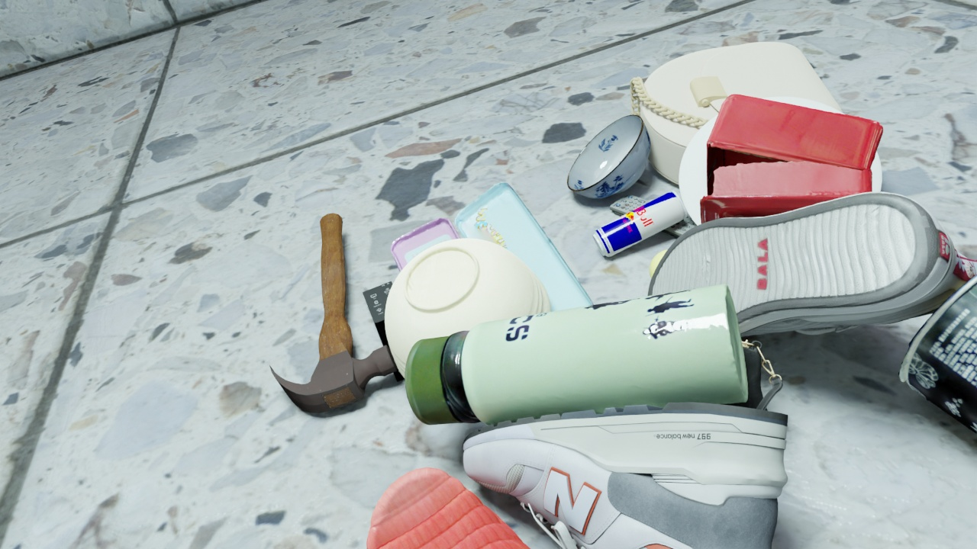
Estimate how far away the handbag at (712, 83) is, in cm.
83.1
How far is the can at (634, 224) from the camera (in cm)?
72.7
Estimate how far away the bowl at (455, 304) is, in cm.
60.3
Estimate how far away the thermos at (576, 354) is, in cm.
48.7
